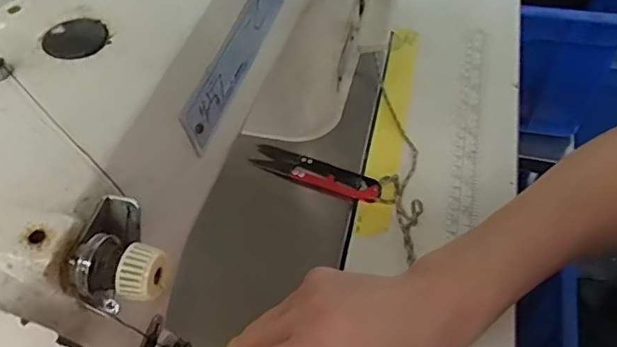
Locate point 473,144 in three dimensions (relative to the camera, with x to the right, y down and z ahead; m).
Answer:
(0.132, -0.023, 0.443)

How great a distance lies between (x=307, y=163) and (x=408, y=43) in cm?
17.5

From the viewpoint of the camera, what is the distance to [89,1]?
0.198m

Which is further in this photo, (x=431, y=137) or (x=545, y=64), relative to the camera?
(x=545, y=64)

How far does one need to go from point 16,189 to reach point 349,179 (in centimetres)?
29.5

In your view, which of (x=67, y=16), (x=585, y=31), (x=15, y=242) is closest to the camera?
(x=15, y=242)

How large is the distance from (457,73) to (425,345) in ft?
0.968

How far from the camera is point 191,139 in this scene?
202 millimetres

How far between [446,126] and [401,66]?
78 mm

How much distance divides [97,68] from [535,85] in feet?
2.284

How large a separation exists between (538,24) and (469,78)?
0.727 ft

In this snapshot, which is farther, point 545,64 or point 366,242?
point 545,64

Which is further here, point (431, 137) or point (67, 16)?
point (431, 137)

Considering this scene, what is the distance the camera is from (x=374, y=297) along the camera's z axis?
0.287m

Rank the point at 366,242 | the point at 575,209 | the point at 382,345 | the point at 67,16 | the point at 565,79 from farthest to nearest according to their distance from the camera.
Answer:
the point at 565,79 > the point at 366,242 > the point at 575,209 > the point at 382,345 > the point at 67,16

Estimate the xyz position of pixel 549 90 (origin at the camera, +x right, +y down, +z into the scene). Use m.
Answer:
(0.334, -0.116, 0.767)

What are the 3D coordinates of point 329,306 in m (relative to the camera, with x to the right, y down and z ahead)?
(0.010, 0.066, 0.274)

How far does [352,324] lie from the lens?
26.8 cm

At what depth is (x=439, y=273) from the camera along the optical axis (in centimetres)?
30.5

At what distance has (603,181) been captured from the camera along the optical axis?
1.065ft

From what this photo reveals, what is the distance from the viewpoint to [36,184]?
15.3 centimetres

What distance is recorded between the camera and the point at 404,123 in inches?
18.17

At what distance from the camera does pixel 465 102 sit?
1.569 ft
